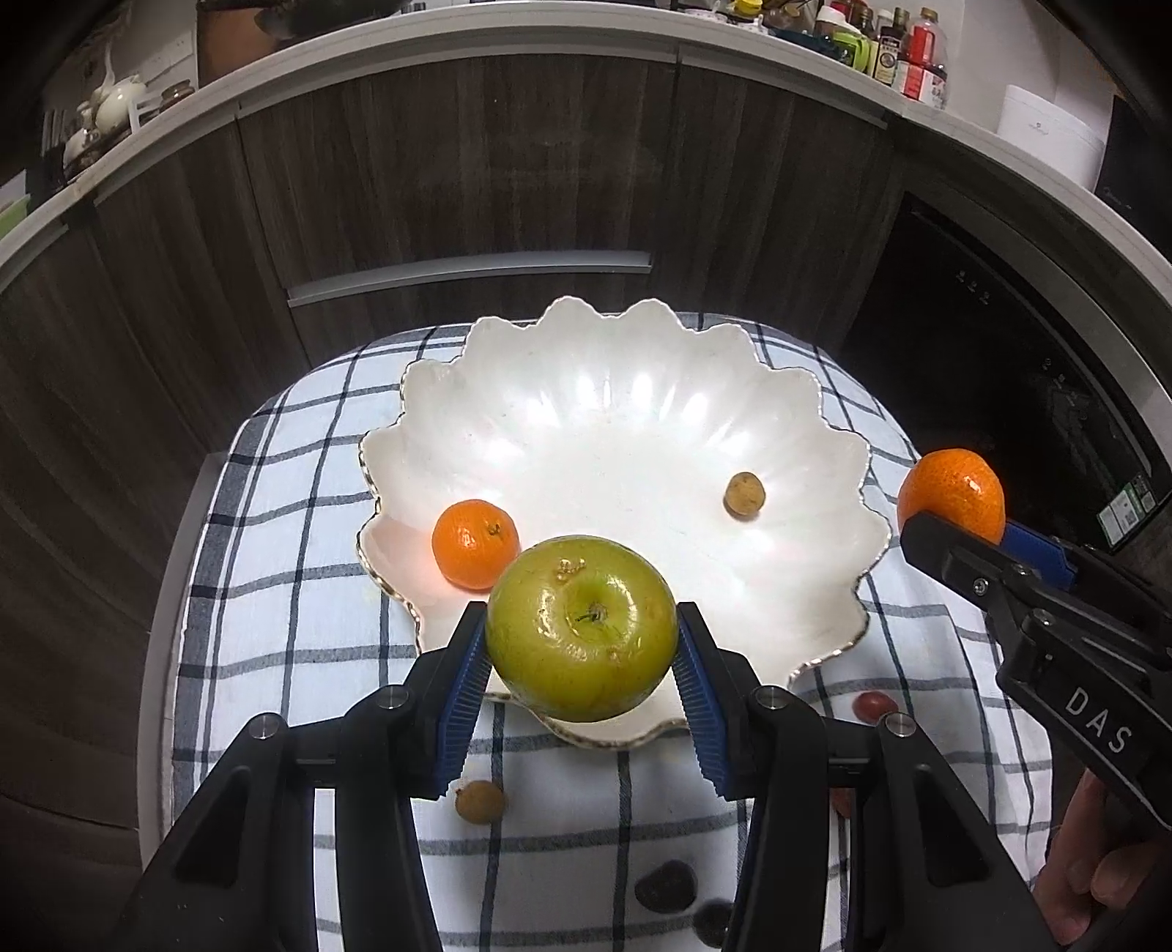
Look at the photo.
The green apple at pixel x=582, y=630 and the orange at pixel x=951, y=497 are 120 millimetres apart.
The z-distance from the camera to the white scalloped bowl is 312 millimetres.
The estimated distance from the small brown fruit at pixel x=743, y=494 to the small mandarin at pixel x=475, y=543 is 158 millimetres.
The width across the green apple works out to 45 millimetres.
